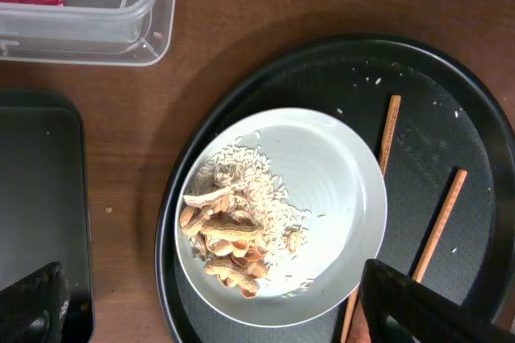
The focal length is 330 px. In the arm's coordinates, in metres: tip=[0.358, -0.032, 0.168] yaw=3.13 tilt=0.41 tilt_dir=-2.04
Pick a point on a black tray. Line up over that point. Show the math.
Black tray: at (454, 133)
Where the gripper would land: (176, 189)
Error right in the image ≈ 0.271 m
Error up in the image ≈ 0.046 m
Image right, in the arm's axes = (cos(yaw), sin(yaw)) = (cos(3.13), sin(3.13)) = (-1.000, 0.012)
Image up, in the arm's axes = (-sin(yaw), cos(yaw)) = (-0.012, -1.000)
Move = error right * image right + error up * image up = 0.271 * (-1.000, 0.012) + 0.046 * (-0.012, -1.000) = (-0.272, -0.043) m
Target = tip + move = (0.358, -0.032) + (-0.272, -0.043) = (0.086, -0.075) m
Distance to move = sqrt((-0.272)^2 + (-0.043)^2) = 0.275 m
Already lined up (within 0.02 m)? 0.275 >= 0.02, so no
